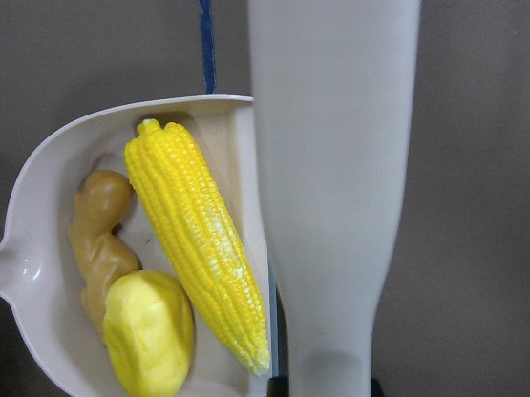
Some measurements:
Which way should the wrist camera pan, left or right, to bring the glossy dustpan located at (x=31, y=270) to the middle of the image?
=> Left.
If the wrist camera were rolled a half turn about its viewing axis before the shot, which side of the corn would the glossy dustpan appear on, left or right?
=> Right.
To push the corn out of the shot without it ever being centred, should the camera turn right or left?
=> Right.
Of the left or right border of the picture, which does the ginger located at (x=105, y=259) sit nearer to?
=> Left.
